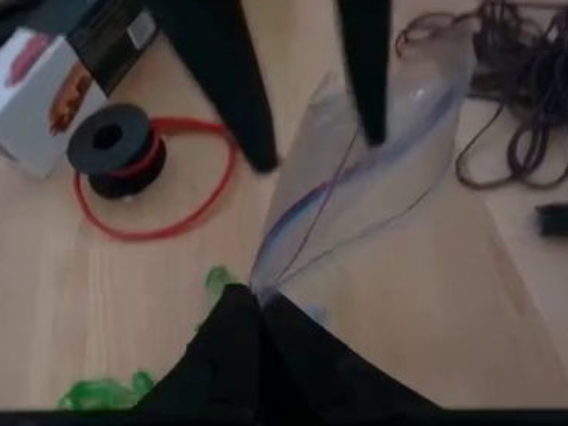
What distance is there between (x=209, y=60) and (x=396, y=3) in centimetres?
33.9

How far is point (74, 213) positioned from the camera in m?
0.365

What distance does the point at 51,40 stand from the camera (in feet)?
1.200

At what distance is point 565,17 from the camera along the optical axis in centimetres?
34.5

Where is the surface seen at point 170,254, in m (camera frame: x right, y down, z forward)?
(-0.077, 0.028, 0.327)

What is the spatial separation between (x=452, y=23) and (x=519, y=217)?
0.525ft

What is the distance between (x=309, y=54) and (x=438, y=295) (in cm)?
21.5

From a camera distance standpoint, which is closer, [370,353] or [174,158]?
[370,353]

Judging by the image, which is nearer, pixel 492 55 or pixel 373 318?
pixel 373 318

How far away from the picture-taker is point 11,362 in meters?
0.310

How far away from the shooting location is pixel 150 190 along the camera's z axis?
1.181ft

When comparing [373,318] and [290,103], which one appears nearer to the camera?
[373,318]

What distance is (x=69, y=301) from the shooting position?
32.5 centimetres

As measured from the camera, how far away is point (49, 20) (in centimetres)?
38.1

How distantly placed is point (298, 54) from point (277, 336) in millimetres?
350

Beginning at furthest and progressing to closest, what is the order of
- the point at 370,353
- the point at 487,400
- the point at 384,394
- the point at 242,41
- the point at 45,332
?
the point at 45,332 > the point at 370,353 > the point at 487,400 > the point at 242,41 > the point at 384,394

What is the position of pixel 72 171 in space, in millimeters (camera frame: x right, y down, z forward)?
(-175, -34, 389)

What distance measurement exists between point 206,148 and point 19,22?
0.301 m

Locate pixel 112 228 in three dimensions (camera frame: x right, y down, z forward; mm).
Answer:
(-126, 11, 350)

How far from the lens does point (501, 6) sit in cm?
37.1

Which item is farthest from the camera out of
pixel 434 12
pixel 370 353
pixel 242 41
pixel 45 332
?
pixel 434 12

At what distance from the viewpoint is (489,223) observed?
0.293 meters

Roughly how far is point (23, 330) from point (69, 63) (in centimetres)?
20.9
